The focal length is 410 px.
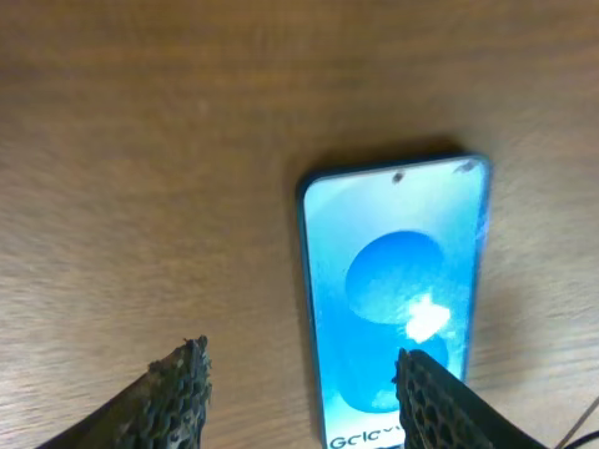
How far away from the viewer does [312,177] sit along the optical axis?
139 millimetres

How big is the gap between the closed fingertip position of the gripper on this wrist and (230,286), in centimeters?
6.7

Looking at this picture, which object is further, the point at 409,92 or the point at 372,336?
the point at 372,336

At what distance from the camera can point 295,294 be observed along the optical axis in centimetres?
16.3

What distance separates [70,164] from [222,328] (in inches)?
3.21

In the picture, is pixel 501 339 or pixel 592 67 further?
pixel 501 339

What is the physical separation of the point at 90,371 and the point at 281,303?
0.259 feet

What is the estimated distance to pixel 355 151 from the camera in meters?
0.14

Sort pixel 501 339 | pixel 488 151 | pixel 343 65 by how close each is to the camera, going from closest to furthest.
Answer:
pixel 343 65 → pixel 488 151 → pixel 501 339

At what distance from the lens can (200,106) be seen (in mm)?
126

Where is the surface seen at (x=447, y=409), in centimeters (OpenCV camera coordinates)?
(2.7, 3.3, 7.2)

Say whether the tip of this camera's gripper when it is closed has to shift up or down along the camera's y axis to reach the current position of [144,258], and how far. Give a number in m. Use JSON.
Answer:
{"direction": "up", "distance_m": 0.022}

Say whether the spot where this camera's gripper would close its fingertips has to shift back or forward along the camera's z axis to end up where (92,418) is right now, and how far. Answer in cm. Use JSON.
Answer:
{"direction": "back", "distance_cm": 3.1}

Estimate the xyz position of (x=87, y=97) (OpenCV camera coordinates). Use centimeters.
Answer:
(-6.1, -3.7, 11.8)

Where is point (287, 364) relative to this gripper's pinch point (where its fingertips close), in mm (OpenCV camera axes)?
(-7, 28, 84)

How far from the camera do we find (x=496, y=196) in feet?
0.53

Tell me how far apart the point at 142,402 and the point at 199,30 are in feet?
0.32

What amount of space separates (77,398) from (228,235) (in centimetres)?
9.4

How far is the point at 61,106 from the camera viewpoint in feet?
0.39

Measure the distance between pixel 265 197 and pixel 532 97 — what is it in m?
0.10

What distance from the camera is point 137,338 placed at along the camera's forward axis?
0.517 ft

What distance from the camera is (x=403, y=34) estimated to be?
128 mm

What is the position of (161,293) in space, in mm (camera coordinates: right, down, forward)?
(-51, 26, 151)

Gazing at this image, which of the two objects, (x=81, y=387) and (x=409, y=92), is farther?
(x=81, y=387)

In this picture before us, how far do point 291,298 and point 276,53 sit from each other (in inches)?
3.61

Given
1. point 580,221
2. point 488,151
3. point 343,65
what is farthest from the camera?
point 580,221

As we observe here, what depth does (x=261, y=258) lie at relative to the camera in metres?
0.15
